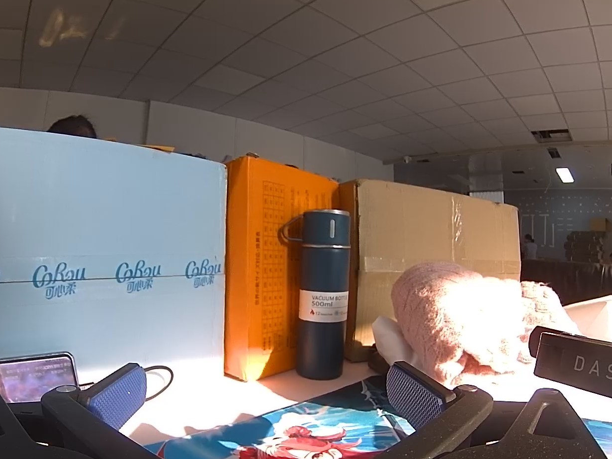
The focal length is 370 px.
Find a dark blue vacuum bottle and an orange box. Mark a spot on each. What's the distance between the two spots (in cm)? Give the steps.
Dark blue vacuum bottle: pixel (326, 228), depth ≈ 45.4 cm
Orange box: pixel (268, 194), depth ≈ 46.6 cm
Difference across the image ≈ 8.5 cm
Depth difference = 46.6 - 45.4 = 1.2 cm
Distance = √(difference across the image² + depth difference²) = √(8.5² + 1.2²) = 8.6 cm
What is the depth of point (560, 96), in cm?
258.5
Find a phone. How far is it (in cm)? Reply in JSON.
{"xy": [19, 383], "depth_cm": 25.5}
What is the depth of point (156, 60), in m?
2.899
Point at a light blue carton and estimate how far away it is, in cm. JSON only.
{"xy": [11, 243], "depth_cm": 26.2}
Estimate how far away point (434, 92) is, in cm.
325.6
